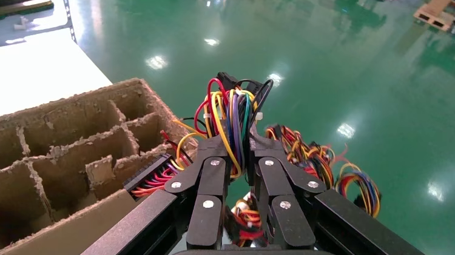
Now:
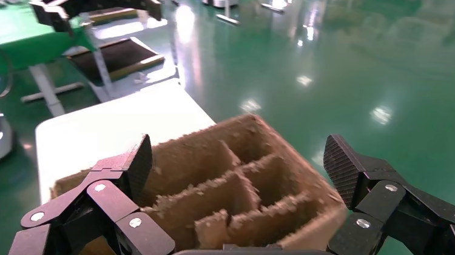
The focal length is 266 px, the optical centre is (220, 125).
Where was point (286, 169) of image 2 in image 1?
[163, 124]
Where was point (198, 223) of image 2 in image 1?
[88, 166]
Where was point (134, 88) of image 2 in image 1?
[14, 35]
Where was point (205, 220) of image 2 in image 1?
[94, 163]
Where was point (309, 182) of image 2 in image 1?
[178, 134]
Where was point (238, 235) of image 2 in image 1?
[121, 172]
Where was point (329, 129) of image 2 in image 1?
hidden
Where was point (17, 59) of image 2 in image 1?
out of view
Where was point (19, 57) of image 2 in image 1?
out of view
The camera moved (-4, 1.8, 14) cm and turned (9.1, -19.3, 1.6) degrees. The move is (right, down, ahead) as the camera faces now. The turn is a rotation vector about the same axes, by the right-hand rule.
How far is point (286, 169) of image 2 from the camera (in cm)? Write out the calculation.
Same point in image 1: (163, 124)
Lens distortion: small
Without the rotation = (163, 124) rotated by (-9.1, 19.3, -1.6) degrees = (254, 167)
Parallax in x = 254 - 286 = -32 px
Pixels from centre = 254 - 220 = 34 px
Depth = (focal length · move right - pixels from centre · move ahead) / parallax = (266 · (-4) - 34 · 14) / (-32) = (-1064 - 476) / (-32) = -1540 / (-32) = 48.1 cm
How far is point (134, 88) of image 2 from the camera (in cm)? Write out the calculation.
Same point in image 1: (14, 35)
Lens distortion: small
Without the rotation = (14, 35) rotated by (-9.1, 19.3, -1.6) degrees = (134, 95)
Parallax in y = 95 - 88 = 7 px, too small to triangulate
Depth ≈ 169.0 cm
